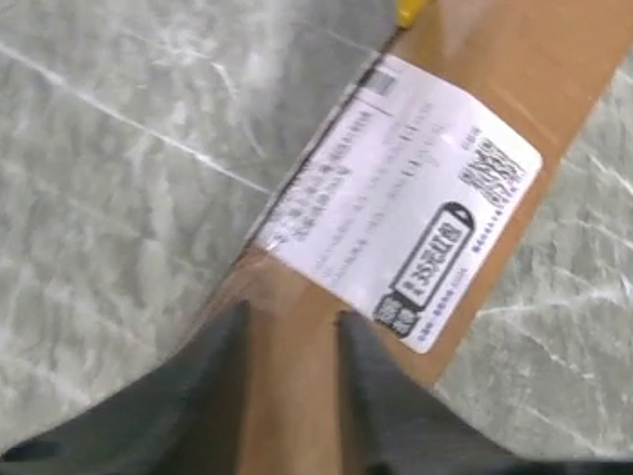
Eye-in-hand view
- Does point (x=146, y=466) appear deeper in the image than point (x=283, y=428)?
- no
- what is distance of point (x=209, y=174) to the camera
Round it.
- Point (x=209, y=174) has a depth from the camera of 29 centimetres.
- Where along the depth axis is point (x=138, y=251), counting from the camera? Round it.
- The distance from the camera to point (x=138, y=251) is 28 centimetres.
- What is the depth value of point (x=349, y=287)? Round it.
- Seen from the camera, point (x=349, y=287) lies at a depth of 21 centimetres.
